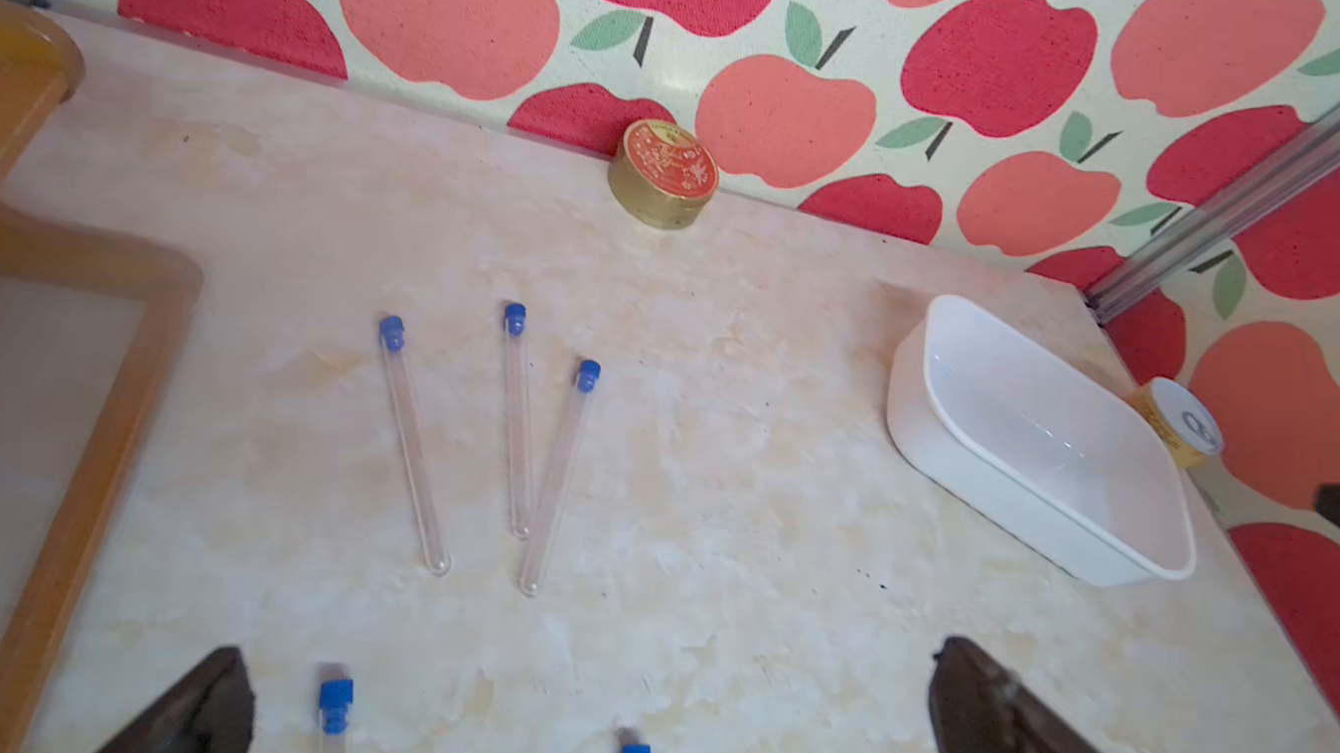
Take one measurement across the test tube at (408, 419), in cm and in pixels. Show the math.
Physical span ≈ 15.8 cm
Edges: (388, 317), (439, 575)
Span in the image = √((439 - 388)² + (575 - 317)²) = 263 px
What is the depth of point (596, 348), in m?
0.510
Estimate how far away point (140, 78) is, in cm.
50.5
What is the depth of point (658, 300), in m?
0.564
